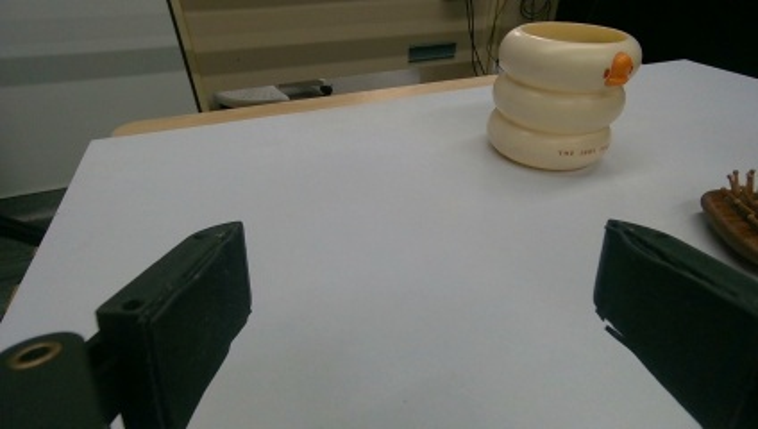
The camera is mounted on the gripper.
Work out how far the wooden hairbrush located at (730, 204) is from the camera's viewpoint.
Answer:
0.253 m
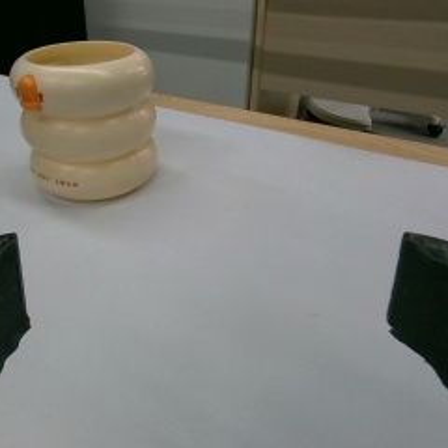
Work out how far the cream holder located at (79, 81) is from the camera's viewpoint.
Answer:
0.258 m
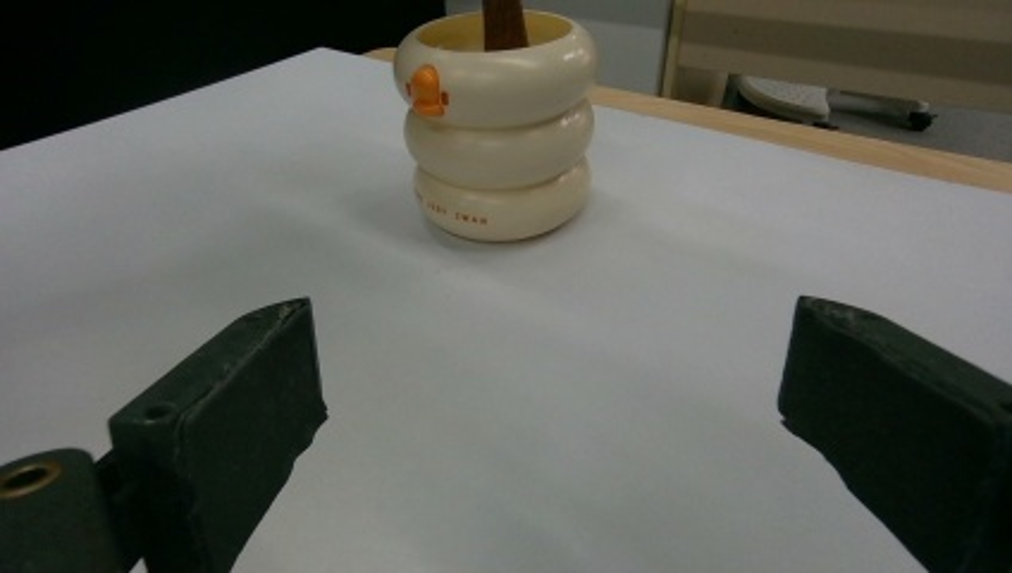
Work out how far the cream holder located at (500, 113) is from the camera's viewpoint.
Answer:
0.237 m
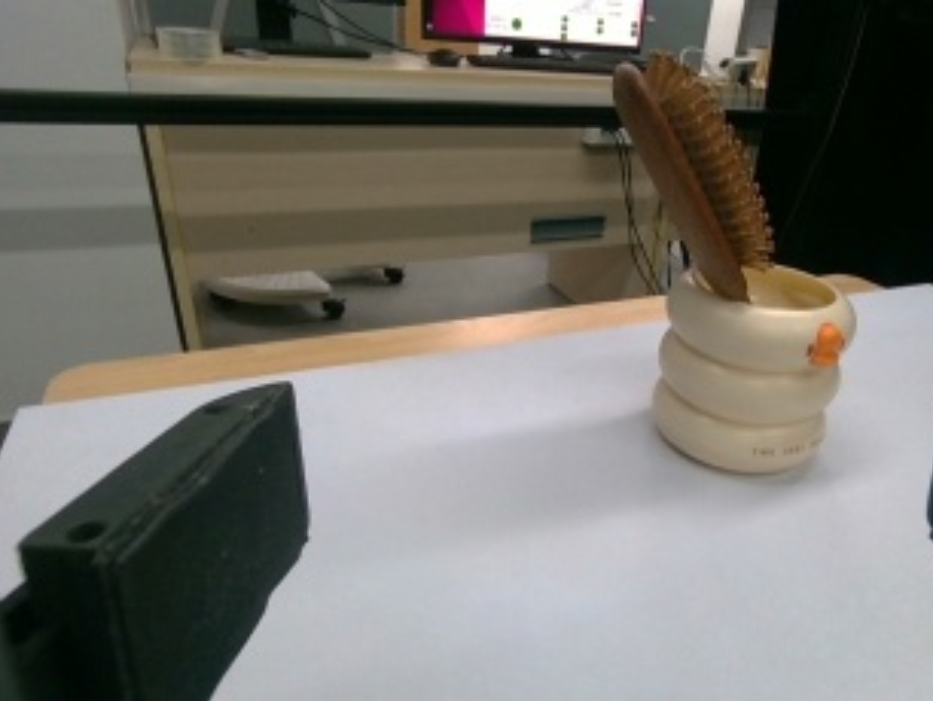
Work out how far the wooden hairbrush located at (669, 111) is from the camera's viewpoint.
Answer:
0.299 m
